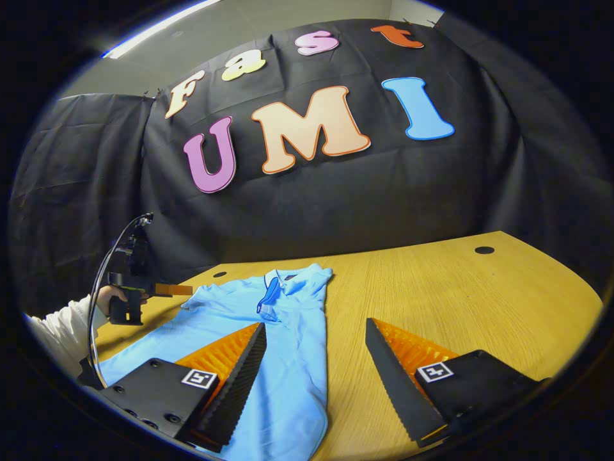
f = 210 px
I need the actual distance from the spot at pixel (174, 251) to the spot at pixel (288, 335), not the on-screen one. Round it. roughly 33 inches
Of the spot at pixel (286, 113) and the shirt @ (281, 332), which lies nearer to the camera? the shirt @ (281, 332)
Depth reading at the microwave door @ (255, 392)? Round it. not in this picture
